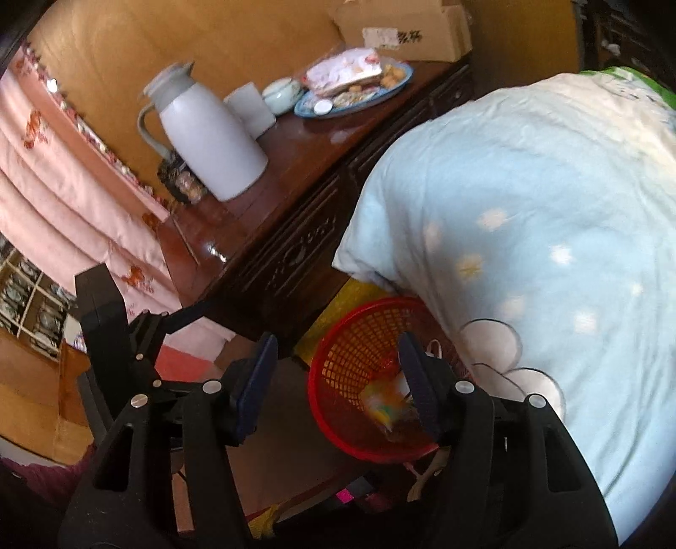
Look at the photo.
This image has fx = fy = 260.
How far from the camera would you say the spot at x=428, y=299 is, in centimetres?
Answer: 21.4 centimetres.
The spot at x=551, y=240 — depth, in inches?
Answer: 4.3 inches.
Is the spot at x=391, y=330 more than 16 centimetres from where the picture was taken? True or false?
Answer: True.
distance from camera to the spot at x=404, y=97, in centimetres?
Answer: 48.0 centimetres.
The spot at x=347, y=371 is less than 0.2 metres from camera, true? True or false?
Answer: False.
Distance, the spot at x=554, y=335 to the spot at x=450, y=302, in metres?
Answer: 0.076 metres.
